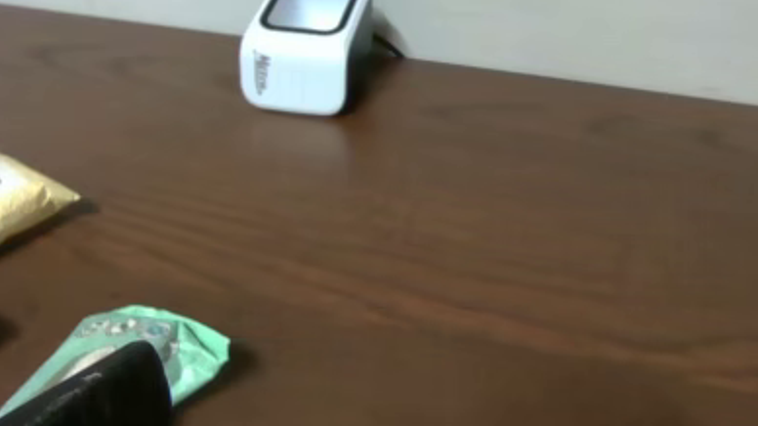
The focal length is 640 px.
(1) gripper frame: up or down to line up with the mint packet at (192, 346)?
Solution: Down
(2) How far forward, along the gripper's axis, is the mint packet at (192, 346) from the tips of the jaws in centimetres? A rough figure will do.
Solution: 14 centimetres
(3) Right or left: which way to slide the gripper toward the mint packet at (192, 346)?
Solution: Left
